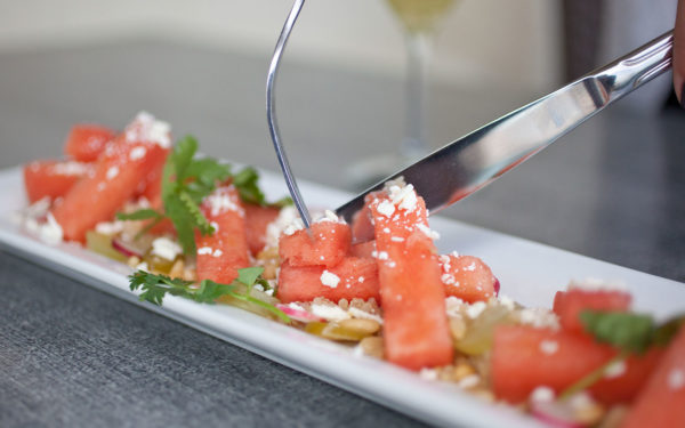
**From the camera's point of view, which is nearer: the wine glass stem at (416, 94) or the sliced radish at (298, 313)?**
the sliced radish

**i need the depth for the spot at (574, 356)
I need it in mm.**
Approximately 372 mm.

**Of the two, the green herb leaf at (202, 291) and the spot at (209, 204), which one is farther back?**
The spot at (209, 204) is more distant.

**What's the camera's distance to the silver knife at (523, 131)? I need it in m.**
Somewhere near 0.454 m.

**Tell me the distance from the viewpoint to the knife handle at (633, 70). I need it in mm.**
It's about 441 mm away.

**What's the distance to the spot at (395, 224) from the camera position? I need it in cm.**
Estimated at 43.1 cm.

